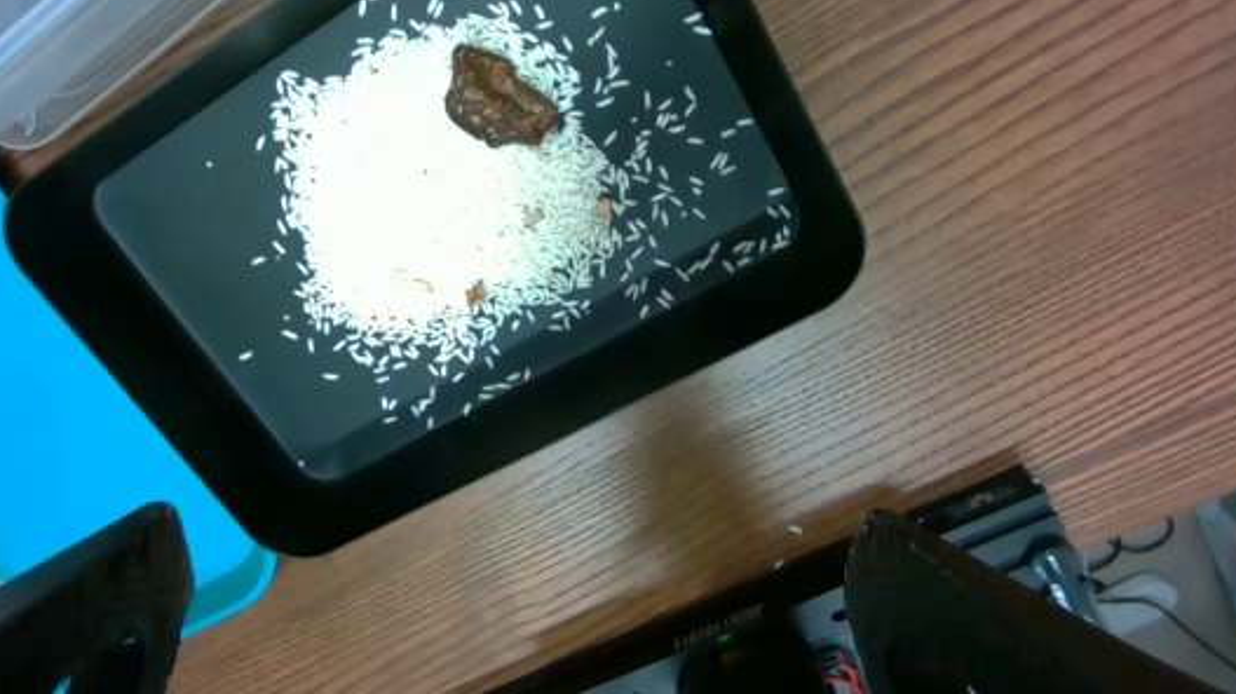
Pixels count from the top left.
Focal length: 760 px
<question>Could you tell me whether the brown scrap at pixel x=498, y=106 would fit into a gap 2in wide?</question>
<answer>Yes.</answer>
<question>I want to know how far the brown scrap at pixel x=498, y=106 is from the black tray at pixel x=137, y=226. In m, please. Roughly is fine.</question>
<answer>0.16m.</answer>
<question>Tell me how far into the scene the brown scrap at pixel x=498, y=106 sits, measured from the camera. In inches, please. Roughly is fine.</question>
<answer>10in.</answer>
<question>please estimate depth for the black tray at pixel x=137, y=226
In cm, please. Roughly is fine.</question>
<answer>32cm.</answer>
